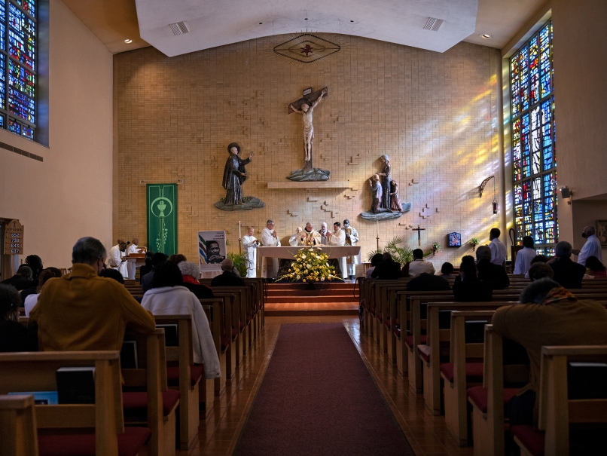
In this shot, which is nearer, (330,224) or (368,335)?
(368,335)

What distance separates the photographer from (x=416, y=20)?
1316cm

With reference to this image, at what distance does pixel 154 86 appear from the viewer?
14.8 metres

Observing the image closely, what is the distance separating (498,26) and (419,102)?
8.12ft

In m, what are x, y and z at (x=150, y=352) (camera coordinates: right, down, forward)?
(-0.70, 0.57, 2.70)

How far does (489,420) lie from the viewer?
278cm

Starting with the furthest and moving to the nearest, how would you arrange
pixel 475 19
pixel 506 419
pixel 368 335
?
pixel 475 19
pixel 368 335
pixel 506 419

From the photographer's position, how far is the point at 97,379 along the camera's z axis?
78.5 inches

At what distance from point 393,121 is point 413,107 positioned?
0.60 meters

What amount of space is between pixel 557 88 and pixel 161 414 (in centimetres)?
1113

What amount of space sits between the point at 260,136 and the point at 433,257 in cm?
522

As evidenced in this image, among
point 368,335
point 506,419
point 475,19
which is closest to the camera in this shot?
point 506,419

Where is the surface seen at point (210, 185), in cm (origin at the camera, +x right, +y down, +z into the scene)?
(-232, -105, 1466)

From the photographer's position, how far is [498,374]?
2.67 metres

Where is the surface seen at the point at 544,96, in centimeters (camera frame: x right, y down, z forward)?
(519, -282, 1265)

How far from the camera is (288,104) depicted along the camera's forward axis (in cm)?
1475

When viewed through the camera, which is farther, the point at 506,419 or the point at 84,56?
the point at 84,56

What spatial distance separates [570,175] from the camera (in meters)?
11.3

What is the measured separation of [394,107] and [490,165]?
9.17 ft

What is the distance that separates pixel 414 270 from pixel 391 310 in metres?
1.40

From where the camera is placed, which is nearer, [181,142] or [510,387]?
[510,387]

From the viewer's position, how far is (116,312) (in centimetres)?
250

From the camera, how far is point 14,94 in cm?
1052
